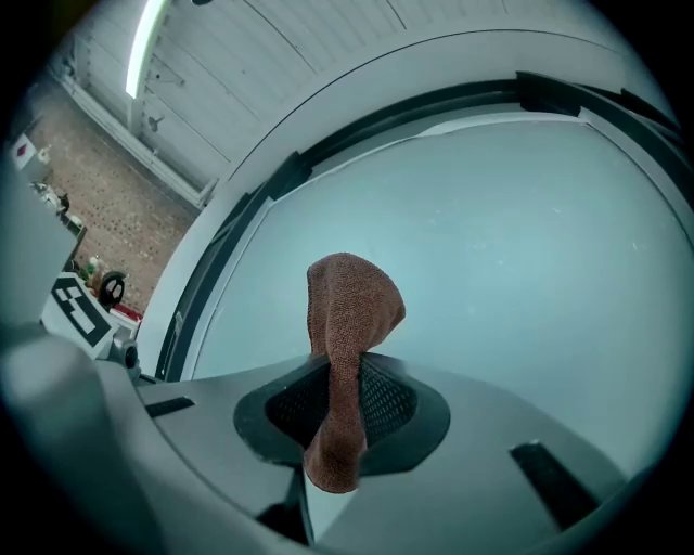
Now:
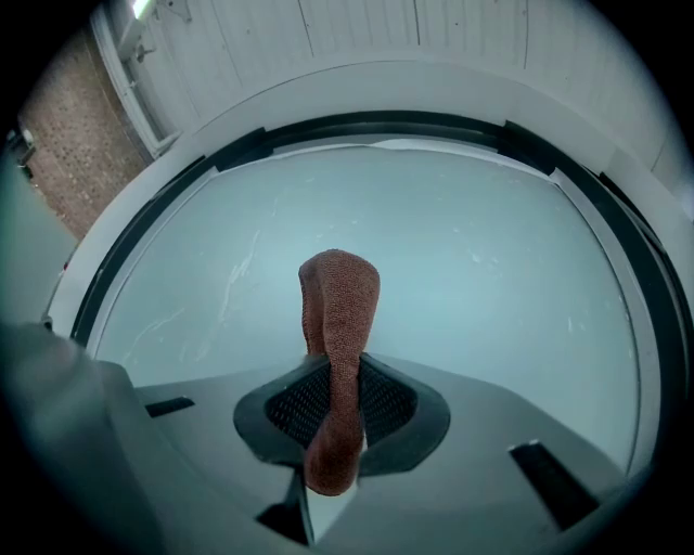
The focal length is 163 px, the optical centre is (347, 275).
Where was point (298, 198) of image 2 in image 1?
[388, 197]
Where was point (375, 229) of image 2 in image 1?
[474, 204]
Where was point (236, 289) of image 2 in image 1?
hidden
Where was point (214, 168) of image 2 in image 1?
[269, 198]
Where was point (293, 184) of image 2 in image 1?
[371, 187]
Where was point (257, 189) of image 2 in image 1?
[335, 200]
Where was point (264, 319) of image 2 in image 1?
[419, 293]
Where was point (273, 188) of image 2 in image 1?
[352, 195]
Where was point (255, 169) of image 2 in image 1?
[315, 187]
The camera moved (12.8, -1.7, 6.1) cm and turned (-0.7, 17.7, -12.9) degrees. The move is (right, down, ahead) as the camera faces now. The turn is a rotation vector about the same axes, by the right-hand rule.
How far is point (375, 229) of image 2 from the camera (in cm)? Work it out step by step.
Match in image 1: (474, 204)
Lens distortion: too large to triangulate
Depth ≈ 23.9 cm
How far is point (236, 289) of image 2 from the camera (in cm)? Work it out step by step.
Match in image 1: hidden, so can't triangulate
Depth ≈ 22.1 cm
